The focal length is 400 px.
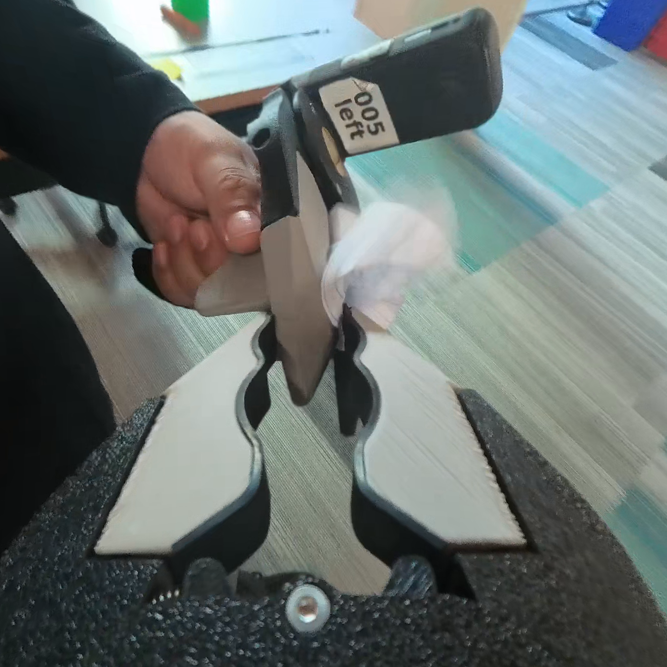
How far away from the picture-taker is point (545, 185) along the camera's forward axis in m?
2.282

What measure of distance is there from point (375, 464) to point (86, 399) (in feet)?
0.726

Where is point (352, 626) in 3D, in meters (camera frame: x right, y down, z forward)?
(0.002, 0.037, 0.048)

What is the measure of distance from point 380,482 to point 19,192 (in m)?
0.905

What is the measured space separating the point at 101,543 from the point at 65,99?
241 mm

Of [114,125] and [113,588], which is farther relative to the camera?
[114,125]

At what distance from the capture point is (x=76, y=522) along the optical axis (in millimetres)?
62

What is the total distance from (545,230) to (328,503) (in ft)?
5.635

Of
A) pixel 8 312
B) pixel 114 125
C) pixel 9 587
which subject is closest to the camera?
pixel 9 587

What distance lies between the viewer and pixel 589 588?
0.190 ft

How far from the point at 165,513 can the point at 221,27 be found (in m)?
1.157

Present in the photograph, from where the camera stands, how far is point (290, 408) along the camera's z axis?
4.053ft

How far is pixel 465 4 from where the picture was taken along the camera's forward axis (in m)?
2.280

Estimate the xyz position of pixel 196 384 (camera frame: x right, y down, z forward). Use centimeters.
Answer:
(-3.4, 1.3, 9.5)

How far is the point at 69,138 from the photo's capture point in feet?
0.702

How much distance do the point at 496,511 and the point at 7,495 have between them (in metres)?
0.198

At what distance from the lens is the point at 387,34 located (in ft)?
8.388

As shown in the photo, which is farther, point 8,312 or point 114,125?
point 114,125

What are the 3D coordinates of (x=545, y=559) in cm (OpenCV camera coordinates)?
(3.3, 3.6, 6.2)

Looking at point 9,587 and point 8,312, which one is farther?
point 8,312

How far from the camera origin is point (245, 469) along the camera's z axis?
0.241 feet

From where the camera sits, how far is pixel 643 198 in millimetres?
2405

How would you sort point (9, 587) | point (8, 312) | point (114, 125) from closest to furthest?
point (9, 587), point (8, 312), point (114, 125)
